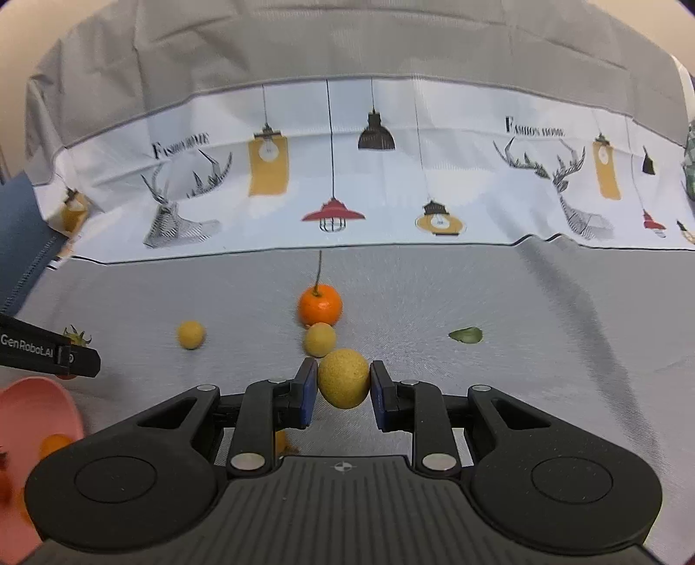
Relative to the spot at pixel (338,387), how far back does the spot at pixel (360,261) sit? Use a full sentence.
Compared with the spot at pixel (338,387), the spot at pixel (360,261) is farther from the lens by 223mm.

From this vantage point, how far off is the tablecloth at (391,183)? Use a full sentence.
The tablecloth at (391,183) has a depth from the camera of 449mm.

is the spot at pixel (248,39) further away than 300mm from cam
yes

How far is the tablecloth at (391,183) located from the spot at pixel (602,324)? Use a full sentence.
Measured in 3D, the distance from the tablecloth at (391,183) to the spot at pixel (602,324) is 334mm.

